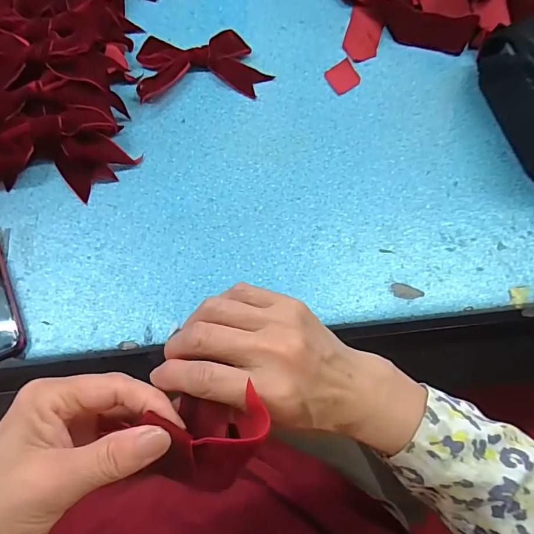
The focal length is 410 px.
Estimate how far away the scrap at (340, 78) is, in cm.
43.7
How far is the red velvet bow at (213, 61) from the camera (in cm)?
43.0
